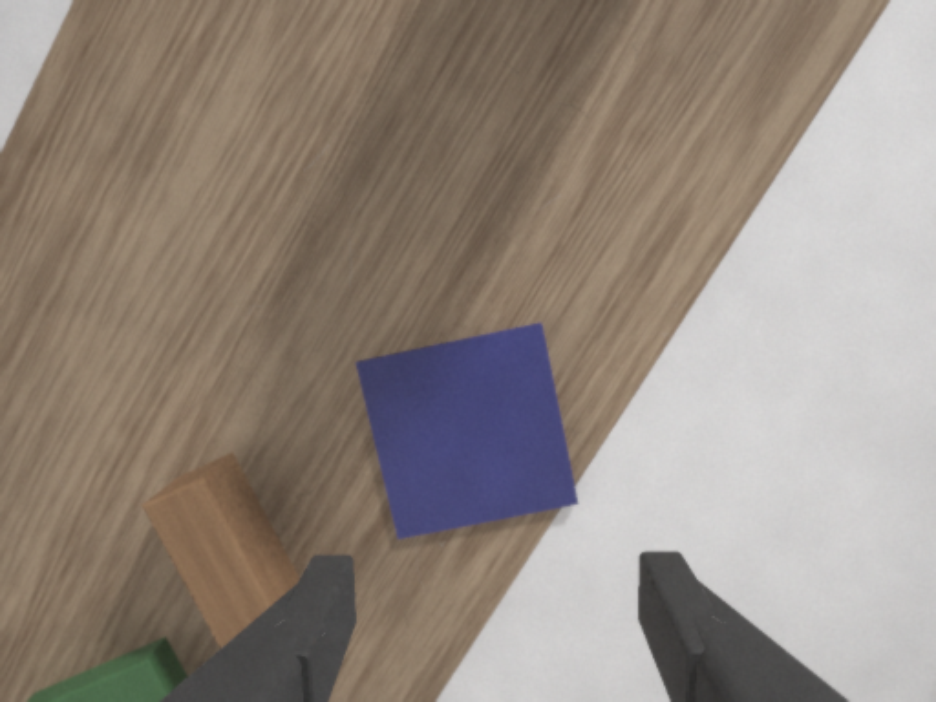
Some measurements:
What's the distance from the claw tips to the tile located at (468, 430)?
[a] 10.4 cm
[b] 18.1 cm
[a]
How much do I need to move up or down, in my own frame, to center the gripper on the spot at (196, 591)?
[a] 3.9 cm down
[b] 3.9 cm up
[a]
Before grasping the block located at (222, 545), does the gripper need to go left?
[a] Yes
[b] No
[a]
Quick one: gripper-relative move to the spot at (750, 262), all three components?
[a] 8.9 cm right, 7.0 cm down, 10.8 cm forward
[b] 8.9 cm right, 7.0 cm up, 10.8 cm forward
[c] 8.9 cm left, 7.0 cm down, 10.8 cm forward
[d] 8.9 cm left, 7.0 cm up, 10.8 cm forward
[b]
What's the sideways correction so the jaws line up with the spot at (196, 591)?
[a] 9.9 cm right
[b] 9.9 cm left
[b]
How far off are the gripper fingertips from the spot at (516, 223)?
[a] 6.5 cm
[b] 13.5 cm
[b]
